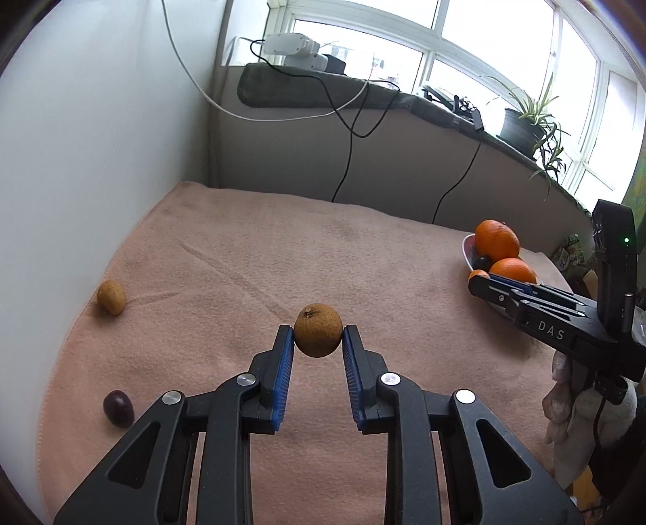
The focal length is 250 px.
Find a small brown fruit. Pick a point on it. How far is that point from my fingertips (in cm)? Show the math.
Where the fingertips would meet: at (317, 333), depth: about 13.1 cm
Small brown fruit: at (317, 327), depth: about 11.1 cm
Forward = object depth - fingertip depth = 11.1 - 13.1 = -2.0 cm
Right of the fingertips: about 0.0 cm
Down from the fingertips: about -0.8 cm
Straight-line distance = sqrt(forward^2 + right^2 + down^2) = sqrt((-2.0)^2 + 0.0^2 + (-0.8)^2) = 2.2 cm
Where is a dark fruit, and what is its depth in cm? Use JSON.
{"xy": [483, 263], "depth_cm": 26.8}
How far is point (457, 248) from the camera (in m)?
0.344
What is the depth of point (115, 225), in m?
0.187
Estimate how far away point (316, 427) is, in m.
0.139
